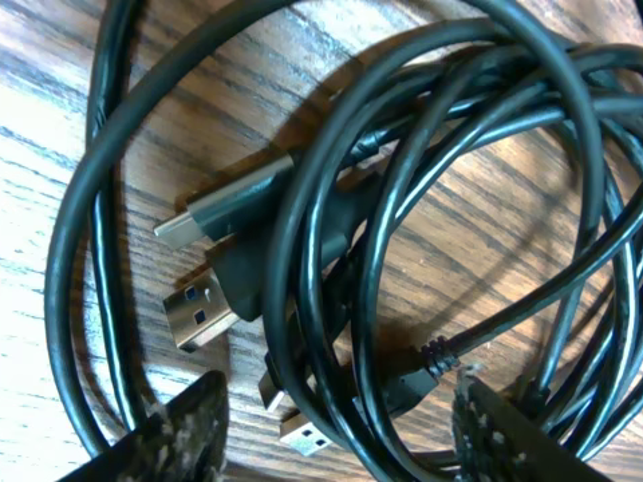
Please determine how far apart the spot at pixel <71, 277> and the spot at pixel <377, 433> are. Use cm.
That's roughly 6.8cm.

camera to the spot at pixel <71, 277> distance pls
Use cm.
8.5cm, roughly.

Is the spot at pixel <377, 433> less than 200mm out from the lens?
yes

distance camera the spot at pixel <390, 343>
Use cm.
Roughly 11.0cm from the viewpoint.

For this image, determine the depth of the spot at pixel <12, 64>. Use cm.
I'd say 7.0cm.

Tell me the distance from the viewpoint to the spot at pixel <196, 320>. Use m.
Close to 0.087m.

